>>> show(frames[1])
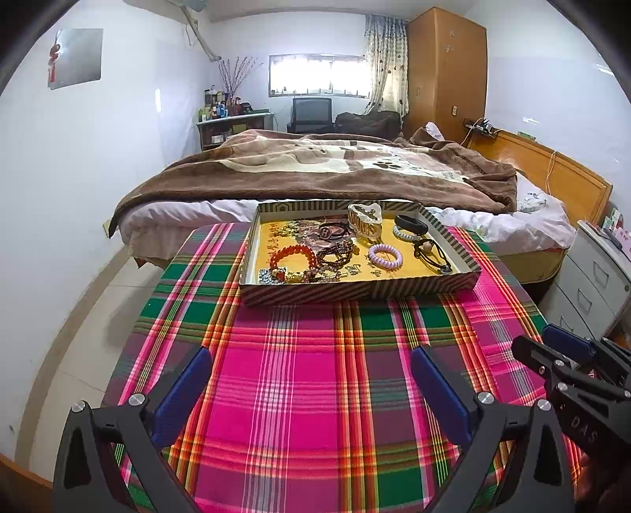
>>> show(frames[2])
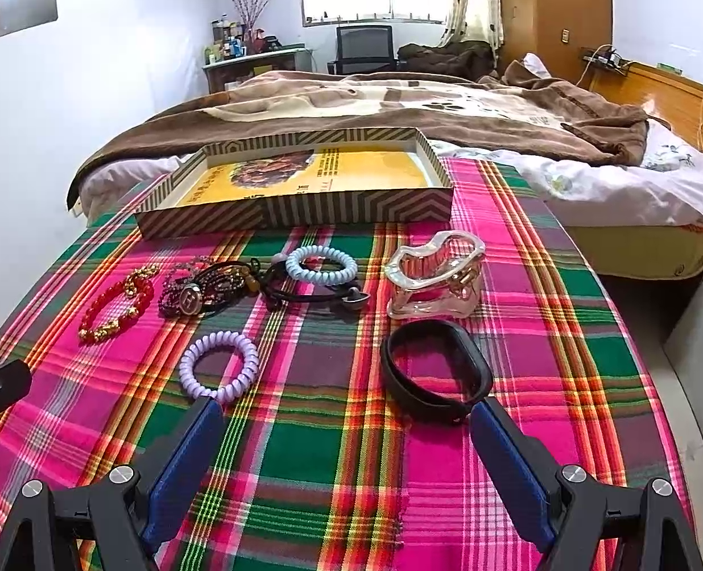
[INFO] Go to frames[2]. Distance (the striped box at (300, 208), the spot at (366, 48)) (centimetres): 259.7
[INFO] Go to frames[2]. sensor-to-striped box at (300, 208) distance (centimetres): 31.1
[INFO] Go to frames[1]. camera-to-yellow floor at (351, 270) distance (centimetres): 32.9
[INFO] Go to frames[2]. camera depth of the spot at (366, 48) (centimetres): 222.9
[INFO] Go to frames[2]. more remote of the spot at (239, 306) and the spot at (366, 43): spot at (366, 43)
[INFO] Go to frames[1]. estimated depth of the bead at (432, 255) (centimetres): 36.4
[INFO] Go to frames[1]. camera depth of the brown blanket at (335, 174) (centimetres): 83.3
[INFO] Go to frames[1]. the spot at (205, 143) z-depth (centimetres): 207.2
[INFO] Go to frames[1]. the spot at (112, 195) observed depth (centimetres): 102.7
